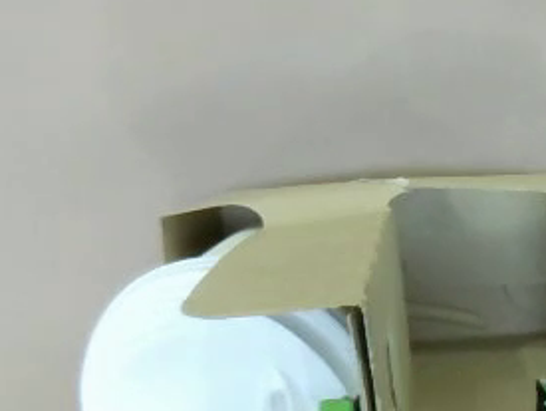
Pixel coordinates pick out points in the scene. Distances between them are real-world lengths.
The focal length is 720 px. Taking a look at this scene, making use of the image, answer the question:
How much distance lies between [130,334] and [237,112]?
18.7 centimetres

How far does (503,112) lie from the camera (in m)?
0.337

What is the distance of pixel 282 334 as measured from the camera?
0.183m

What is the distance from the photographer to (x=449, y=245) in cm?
34.9

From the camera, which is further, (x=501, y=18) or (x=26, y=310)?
(x=26, y=310)

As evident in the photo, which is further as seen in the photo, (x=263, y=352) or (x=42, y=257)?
(x=42, y=257)

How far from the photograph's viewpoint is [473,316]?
0.350 meters

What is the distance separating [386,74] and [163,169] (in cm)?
12.3

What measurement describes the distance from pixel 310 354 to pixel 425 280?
7.18 inches

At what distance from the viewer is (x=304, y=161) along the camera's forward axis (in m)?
0.357

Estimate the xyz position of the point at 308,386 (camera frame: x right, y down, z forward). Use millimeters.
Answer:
(9, 47, 183)

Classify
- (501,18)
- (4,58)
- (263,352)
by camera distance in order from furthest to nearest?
(4,58), (501,18), (263,352)

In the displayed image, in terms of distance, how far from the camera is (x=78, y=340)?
393 millimetres

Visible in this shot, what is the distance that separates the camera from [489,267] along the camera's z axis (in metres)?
0.347

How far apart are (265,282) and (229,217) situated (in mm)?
204

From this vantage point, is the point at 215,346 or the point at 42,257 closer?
the point at 215,346

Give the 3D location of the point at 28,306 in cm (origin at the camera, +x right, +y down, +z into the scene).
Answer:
(-14.1, 5.5, 39.6)

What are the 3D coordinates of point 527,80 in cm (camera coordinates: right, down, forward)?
(12.2, -6.3, 33.3)

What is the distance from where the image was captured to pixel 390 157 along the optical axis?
13.77 inches

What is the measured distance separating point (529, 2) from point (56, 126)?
9.94 inches

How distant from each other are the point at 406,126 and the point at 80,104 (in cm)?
17.1

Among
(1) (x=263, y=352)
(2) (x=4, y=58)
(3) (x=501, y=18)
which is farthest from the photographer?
(2) (x=4, y=58)

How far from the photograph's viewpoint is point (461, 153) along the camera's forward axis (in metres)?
0.343
